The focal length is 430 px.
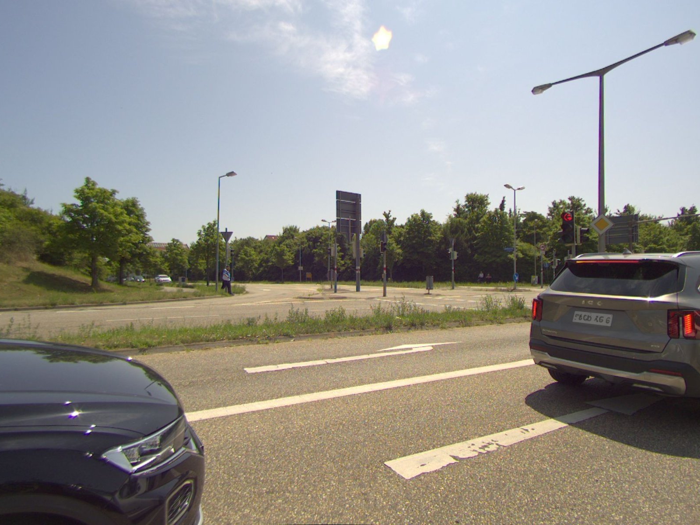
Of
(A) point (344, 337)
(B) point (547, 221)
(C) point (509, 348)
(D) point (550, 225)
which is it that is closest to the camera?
(C) point (509, 348)

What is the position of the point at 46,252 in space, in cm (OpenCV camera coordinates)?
(-2323, -71, 3185)

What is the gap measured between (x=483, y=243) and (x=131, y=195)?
4484cm

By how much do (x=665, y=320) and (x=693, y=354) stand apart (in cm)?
35

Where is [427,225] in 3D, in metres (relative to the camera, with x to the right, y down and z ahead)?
(10.90, -5.01, 61.76)

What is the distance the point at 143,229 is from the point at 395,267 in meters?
38.7

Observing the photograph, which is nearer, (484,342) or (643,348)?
(643,348)

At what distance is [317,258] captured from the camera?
77756 millimetres

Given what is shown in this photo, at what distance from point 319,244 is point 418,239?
598 inches

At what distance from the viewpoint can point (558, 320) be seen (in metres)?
4.93

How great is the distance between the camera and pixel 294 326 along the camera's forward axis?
9.16 meters

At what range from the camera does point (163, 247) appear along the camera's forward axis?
52.1 metres

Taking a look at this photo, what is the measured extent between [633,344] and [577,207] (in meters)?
69.7

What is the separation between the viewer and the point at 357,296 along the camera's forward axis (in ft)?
66.9

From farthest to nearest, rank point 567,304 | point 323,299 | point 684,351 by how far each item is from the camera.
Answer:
point 323,299, point 567,304, point 684,351

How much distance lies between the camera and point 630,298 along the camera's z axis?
439cm

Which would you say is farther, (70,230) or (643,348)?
(70,230)

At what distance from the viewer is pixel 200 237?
41967mm

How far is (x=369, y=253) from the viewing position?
6922 cm

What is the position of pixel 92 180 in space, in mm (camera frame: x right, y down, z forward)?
(-17342, -5336, 28300)

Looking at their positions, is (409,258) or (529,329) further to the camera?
(409,258)

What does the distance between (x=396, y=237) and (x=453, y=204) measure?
10.4m

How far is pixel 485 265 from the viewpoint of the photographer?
59.9m
